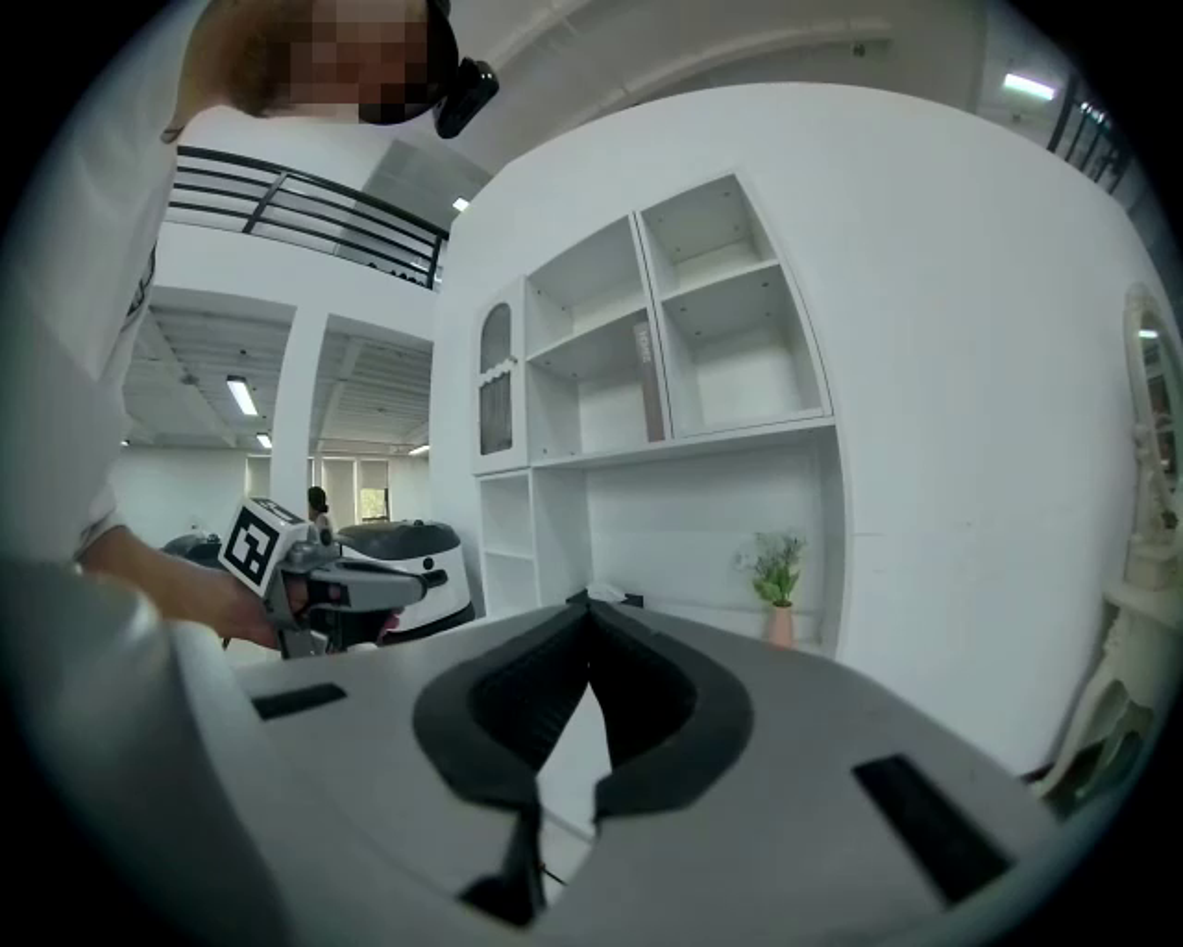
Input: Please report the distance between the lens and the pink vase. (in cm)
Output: Approximately 48.8 cm
